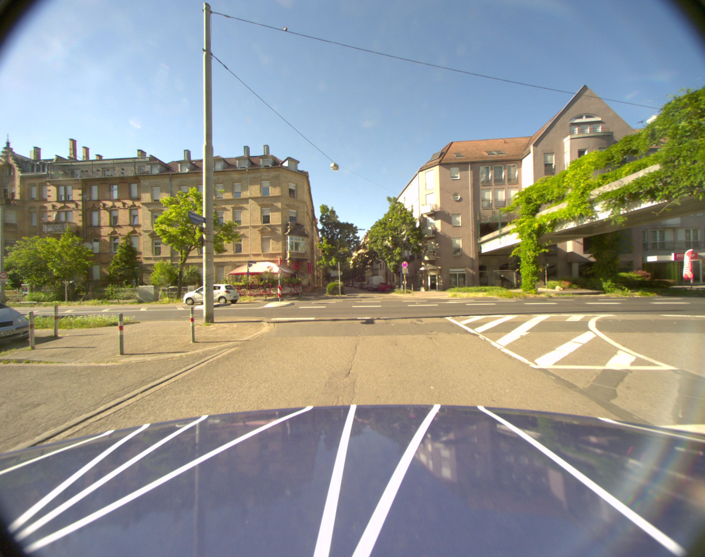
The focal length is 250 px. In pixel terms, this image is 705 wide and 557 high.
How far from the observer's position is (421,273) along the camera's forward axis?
31.5m

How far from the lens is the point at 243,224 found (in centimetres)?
3133

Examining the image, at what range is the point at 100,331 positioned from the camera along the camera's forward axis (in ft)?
28.3

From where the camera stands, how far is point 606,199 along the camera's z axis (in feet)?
41.5

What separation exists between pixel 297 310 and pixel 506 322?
933cm

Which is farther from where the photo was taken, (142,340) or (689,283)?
(689,283)

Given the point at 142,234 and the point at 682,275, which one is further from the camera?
the point at 142,234

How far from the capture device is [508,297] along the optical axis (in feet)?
60.5

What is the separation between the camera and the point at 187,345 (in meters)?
6.53

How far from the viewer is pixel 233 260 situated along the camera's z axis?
31.5 m

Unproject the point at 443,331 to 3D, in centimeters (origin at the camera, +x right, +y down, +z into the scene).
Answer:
(271, 150, 746)

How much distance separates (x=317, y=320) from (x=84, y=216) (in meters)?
42.6

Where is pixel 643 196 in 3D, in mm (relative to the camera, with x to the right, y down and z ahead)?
(13518, -3950, 11540)

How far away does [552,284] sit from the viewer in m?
24.2

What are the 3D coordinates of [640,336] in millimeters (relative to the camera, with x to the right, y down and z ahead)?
(7261, 1389, 6281)

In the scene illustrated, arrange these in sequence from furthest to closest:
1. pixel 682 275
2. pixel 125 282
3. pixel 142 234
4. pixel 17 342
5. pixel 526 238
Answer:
pixel 142 234 > pixel 125 282 > pixel 682 275 > pixel 526 238 > pixel 17 342

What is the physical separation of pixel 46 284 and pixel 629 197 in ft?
162

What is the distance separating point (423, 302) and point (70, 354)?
1543 cm

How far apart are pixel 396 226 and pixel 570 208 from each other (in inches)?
607

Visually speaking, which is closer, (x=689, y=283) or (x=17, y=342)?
(x=17, y=342)

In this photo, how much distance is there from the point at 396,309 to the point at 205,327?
8169 millimetres

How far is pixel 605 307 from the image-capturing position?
38.3 ft

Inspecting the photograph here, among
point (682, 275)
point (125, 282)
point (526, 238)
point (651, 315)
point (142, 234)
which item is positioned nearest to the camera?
point (651, 315)
